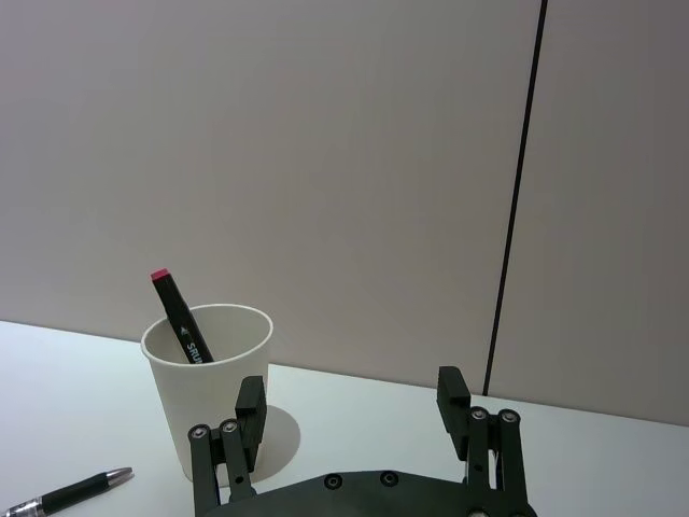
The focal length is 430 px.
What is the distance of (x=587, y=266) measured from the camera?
35.1cm

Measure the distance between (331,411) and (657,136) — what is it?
0.346m

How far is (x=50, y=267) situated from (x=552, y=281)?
0.553 metres

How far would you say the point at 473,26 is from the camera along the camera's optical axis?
0.313 meters

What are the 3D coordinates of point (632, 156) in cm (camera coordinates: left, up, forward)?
(-21.7, 7.6, 31.4)

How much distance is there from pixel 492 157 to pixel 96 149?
38.9 cm

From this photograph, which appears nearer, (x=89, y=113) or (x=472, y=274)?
(x=472, y=274)

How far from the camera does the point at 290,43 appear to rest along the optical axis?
0.351 metres

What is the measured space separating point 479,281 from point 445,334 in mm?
63

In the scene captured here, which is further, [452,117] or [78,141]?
[78,141]

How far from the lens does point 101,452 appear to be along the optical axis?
34.8 cm

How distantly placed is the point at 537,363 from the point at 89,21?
52.3 cm

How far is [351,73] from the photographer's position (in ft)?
1.139

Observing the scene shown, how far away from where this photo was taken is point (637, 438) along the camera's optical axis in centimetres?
36.1

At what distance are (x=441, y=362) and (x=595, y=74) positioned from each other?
27.5 centimetres

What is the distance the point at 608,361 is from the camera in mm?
373

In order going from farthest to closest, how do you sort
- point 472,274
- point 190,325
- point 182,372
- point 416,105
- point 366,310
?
point 366,310
point 472,274
point 416,105
point 190,325
point 182,372

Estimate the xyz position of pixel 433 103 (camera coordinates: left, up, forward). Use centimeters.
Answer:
(-7.3, 12.4, 33.9)

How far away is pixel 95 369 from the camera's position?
452 mm

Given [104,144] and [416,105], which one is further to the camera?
[104,144]

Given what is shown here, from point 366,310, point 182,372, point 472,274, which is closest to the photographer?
point 182,372

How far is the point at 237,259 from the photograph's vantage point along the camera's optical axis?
1.437 ft

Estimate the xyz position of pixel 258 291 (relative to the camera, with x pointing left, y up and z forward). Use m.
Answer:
(0.087, -0.034, 0.445)
